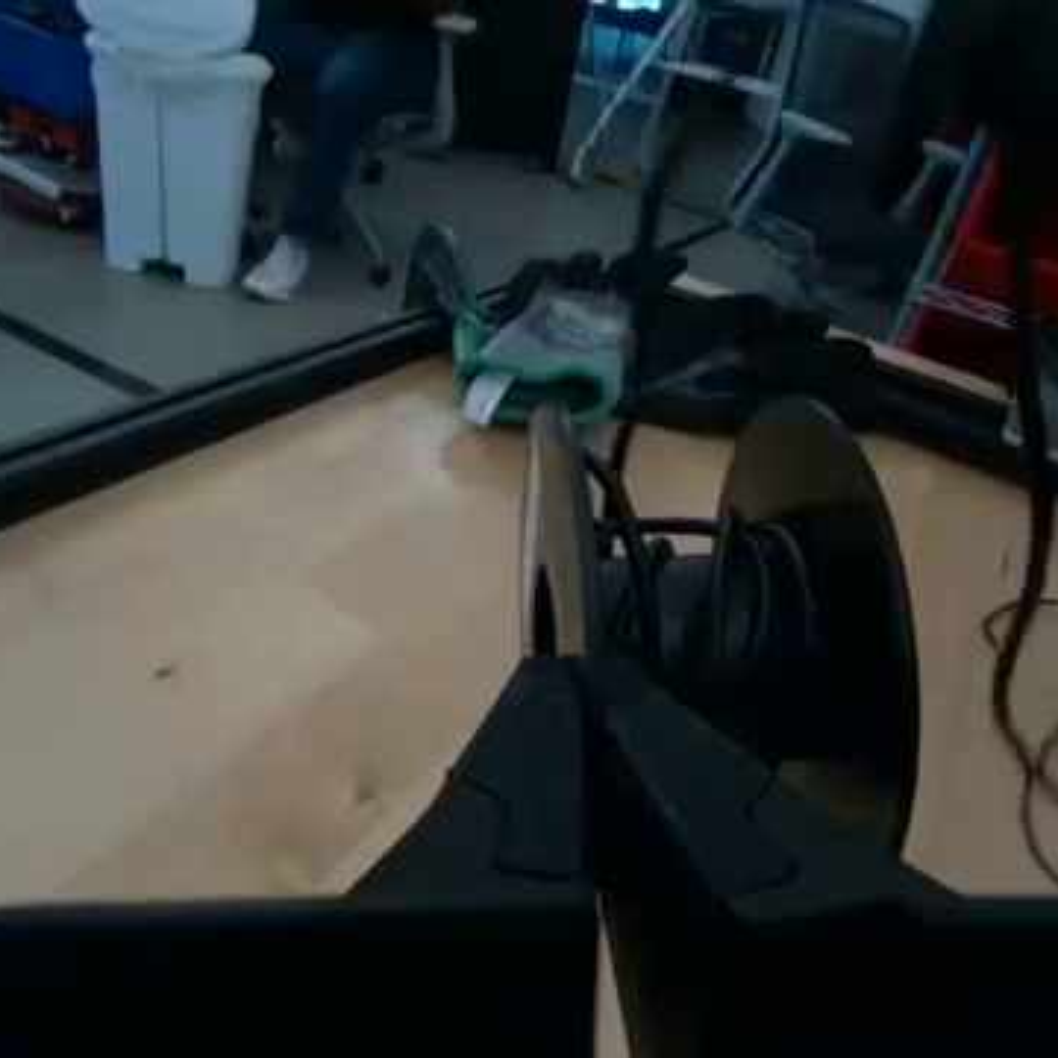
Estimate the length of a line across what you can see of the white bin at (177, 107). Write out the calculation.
Physical size ≈ 55.3 cm
Edges: (149, 262), (177, 61)
Size in pixels = √((177 - 149)² + (262 - 61)²) = 203 px
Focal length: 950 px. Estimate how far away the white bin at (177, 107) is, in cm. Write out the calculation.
Distance from the camera = focal length · physical size / size in pixels = 950 · 55.3 / 203 = 258.8 cm
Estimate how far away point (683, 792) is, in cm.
7.3
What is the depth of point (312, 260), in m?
2.976
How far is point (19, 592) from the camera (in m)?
0.288
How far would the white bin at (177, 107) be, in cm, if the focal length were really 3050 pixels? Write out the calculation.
Distance from the camera = focal length · physical size / size in pixels = 3050 · 55.3 / 203 = 830.9 cm
